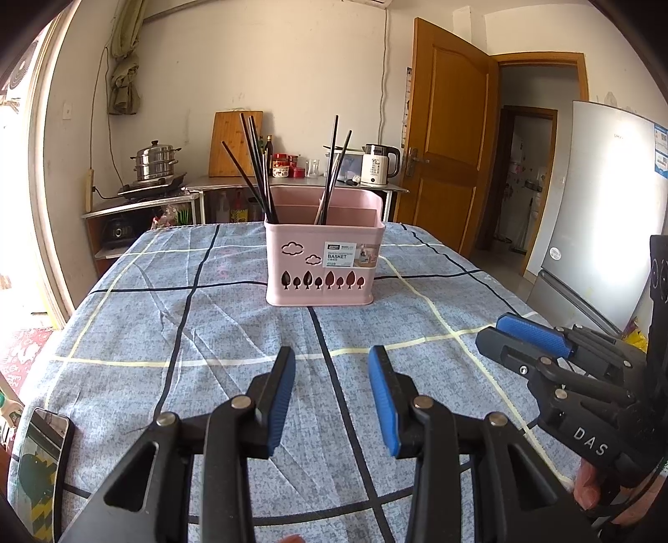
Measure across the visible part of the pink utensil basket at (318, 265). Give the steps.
Real span ≈ 13.9 cm
Opposite edges: (266, 246), (380, 246)
Apparent span = 380 - 266 = 114 px
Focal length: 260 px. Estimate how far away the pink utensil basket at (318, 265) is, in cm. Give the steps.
Distance from the camera = focal length × real span / apparent span = 260 × 13.9 / 114 = 31.7 cm
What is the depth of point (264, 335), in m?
0.277
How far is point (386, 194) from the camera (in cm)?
148.3
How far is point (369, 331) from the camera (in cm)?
30.3
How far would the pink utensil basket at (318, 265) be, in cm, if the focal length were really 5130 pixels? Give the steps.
Distance from the camera = focal length × real span / apparent span = 5130 × 13.9 / 114 = 625.5 cm
